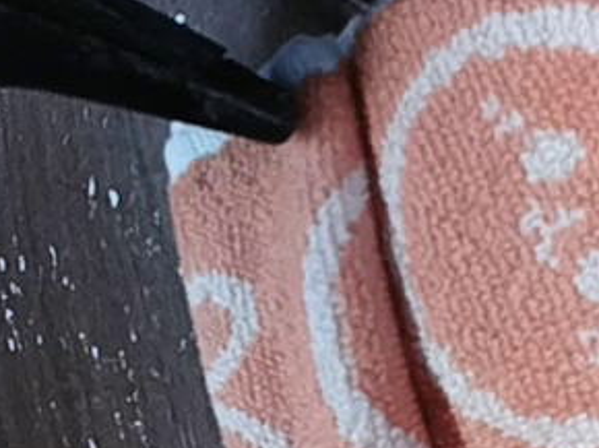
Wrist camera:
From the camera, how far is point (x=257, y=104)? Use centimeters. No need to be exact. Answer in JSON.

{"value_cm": 9}

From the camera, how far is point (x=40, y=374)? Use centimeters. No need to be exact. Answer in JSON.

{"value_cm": 18}

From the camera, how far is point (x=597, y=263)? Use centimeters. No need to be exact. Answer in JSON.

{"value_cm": 7}

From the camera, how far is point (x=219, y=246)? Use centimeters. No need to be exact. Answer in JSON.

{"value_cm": 10}

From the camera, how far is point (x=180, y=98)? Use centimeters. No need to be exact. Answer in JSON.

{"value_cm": 8}

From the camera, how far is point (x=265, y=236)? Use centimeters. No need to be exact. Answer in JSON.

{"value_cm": 10}

